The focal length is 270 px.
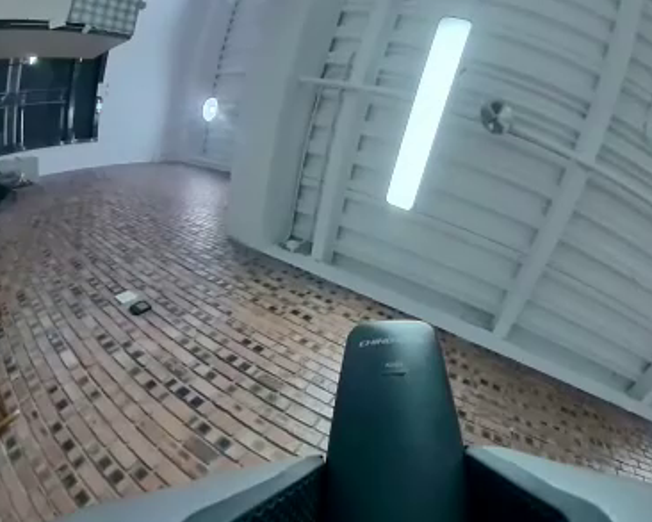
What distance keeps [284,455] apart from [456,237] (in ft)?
5.834

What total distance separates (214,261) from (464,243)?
1790 millimetres

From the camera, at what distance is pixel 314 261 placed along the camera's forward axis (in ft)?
7.288

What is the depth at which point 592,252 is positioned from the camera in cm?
133.7

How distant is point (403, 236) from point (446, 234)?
333 millimetres

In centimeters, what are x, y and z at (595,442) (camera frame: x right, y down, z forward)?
(138.5, 90.2, 73.5)

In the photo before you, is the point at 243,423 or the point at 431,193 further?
the point at 431,193

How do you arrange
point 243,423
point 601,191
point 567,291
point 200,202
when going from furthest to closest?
point 200,202, point 567,291, point 601,191, point 243,423

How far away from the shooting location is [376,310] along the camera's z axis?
5.494 ft

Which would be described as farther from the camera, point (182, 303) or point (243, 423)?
point (182, 303)

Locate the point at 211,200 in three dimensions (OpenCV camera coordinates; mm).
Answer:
(-1411, -763, 3394)

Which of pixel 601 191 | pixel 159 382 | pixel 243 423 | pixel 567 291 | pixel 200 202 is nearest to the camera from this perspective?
pixel 243 423

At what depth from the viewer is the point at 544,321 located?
158.8 cm

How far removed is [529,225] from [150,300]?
2399 millimetres

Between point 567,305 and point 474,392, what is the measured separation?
3.918 feet

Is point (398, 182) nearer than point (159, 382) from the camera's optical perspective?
No

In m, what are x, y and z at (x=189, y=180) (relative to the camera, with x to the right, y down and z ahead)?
(-2.190, -1.321, 4.365)

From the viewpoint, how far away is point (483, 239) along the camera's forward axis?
1.760 m

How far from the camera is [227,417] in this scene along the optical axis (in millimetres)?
835

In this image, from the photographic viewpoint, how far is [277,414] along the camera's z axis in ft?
2.878

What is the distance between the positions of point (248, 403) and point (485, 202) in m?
1.875

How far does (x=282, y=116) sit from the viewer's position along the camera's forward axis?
6.485 ft

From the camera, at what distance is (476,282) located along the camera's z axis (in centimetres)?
184.5
